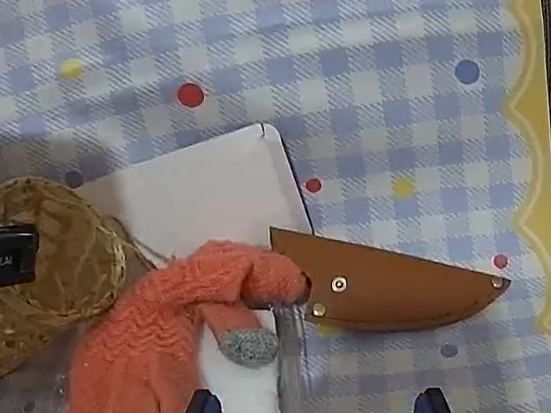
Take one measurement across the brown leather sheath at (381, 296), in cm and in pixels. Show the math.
True span ~ 5.0 cm
Opposite edges: (374, 332), (391, 251)
Apparent span = sqrt((391 - 374)**2 + (332 - 251)**2) = 83 px
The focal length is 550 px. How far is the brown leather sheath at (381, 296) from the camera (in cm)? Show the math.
Distance from the camera = focal length * true span / apparent span = 550 * 5.0 / 83 = 33.1 cm
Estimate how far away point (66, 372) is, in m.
0.32
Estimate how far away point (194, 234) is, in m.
0.33
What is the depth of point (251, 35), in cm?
28.6
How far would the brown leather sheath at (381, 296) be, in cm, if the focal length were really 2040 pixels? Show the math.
Distance from the camera = focal length * true span / apparent span = 2040 * 5.0 / 83 = 122.9 cm
